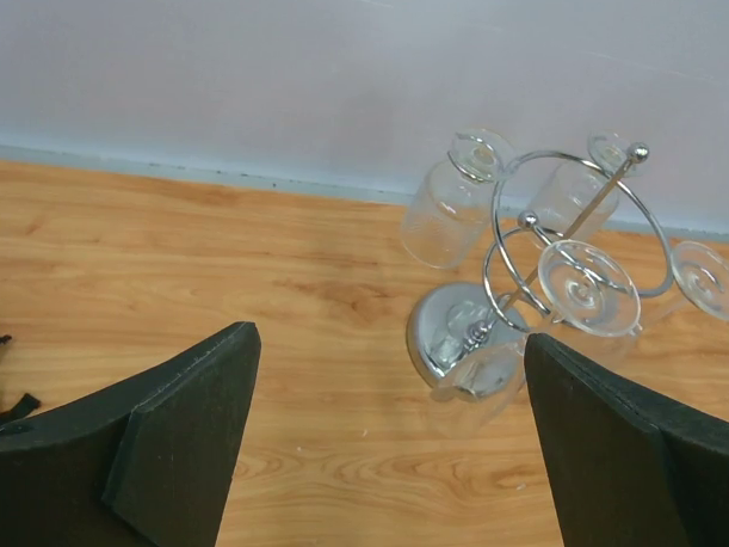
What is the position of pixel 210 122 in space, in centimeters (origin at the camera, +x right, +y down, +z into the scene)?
(-17.1, -16.9, 58.4)

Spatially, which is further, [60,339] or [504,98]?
[504,98]

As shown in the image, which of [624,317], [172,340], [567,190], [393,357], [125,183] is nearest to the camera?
[624,317]

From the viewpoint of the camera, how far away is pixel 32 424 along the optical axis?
0.263 ft

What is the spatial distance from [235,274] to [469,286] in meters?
0.264

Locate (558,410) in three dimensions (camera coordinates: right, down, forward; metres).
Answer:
(0.045, 0.031, 0.116)

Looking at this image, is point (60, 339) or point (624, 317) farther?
point (60, 339)

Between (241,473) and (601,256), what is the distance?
0.341 metres

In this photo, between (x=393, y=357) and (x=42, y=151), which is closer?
(x=393, y=357)

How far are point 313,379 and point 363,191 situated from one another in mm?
273

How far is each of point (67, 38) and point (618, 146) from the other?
20.40 inches

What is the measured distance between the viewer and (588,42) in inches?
20.82

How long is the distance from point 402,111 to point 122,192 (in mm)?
324

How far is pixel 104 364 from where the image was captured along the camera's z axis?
0.472 metres

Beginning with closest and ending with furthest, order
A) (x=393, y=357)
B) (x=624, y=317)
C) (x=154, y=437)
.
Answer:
(x=154, y=437) < (x=624, y=317) < (x=393, y=357)

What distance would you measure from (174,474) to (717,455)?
3.47 inches

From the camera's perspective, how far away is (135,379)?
103 mm

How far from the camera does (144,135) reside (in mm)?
594

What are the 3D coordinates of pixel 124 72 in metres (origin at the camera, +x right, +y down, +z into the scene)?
(-0.240, -0.201, 0.526)

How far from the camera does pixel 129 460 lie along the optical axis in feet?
0.265

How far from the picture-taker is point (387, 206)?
66.5 centimetres

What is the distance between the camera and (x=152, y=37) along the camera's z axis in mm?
499

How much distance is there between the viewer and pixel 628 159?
328 millimetres
